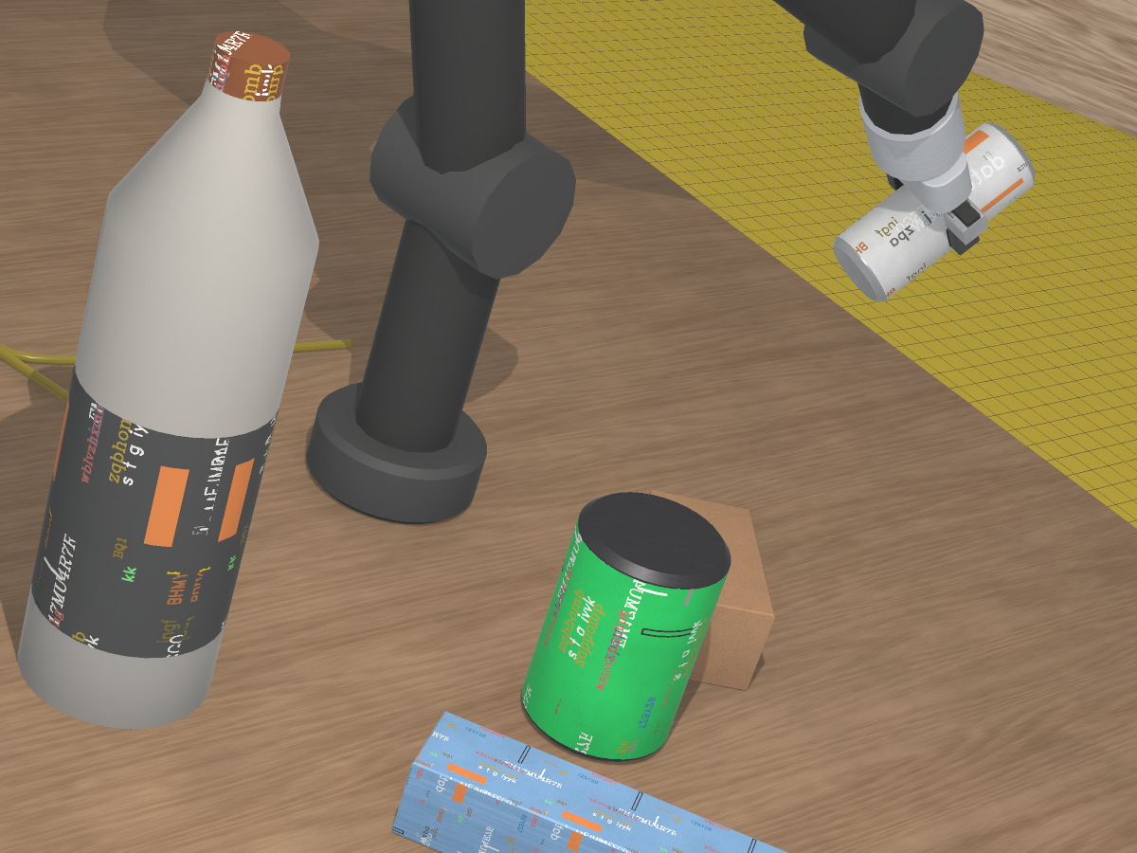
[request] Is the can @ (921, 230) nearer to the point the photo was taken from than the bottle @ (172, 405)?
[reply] no
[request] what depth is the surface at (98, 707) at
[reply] 1.06m
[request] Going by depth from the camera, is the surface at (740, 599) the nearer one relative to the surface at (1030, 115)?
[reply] yes
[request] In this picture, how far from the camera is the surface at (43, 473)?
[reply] 1.22m
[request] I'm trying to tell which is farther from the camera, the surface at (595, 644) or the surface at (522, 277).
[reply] the surface at (522, 277)
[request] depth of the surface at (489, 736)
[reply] 1.07m
